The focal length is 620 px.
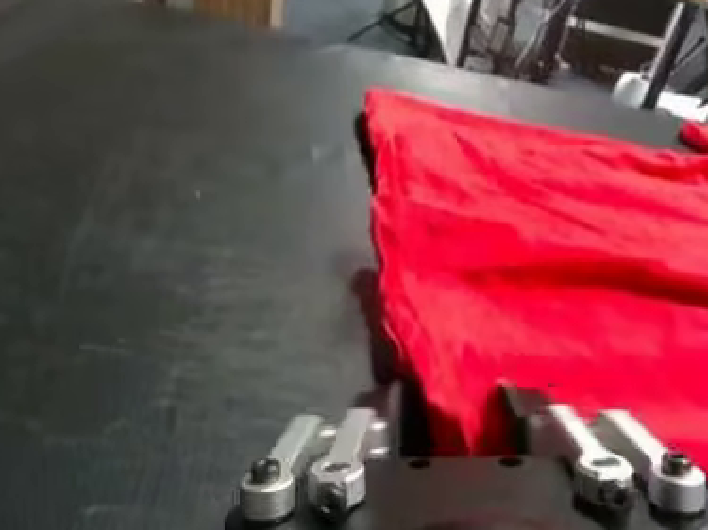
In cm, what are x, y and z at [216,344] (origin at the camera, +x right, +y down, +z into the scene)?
(-5.0, 2.9, 23.9)

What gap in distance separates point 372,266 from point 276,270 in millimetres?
45

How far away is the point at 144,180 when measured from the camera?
323mm

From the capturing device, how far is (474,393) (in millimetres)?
243

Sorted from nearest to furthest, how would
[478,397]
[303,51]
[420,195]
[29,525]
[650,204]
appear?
[29,525] < [478,397] < [420,195] < [650,204] < [303,51]

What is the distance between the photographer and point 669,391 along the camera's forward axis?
245 mm

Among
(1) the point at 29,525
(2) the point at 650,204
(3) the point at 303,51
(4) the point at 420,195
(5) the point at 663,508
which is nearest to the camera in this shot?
(5) the point at 663,508

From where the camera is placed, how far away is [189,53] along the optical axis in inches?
18.67

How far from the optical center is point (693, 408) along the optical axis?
0.24 meters

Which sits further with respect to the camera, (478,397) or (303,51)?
(303,51)

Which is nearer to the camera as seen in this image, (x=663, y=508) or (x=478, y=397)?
(x=663, y=508)

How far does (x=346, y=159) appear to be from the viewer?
1.255ft

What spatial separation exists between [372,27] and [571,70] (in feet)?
4.03

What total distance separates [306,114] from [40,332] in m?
0.25

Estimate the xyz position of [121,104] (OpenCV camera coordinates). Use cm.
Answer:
(-13.8, -9.6, 38.8)

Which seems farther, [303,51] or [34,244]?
[303,51]

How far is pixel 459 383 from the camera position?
24.6cm

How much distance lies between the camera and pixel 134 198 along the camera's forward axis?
0.31 meters

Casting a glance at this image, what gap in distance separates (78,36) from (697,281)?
43.6 centimetres

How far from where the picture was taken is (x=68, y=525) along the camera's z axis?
0.17m

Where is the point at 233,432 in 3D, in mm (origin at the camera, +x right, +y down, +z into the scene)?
(-38, 54, 207)

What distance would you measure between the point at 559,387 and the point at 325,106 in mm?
273

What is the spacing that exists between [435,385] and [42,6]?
438 millimetres
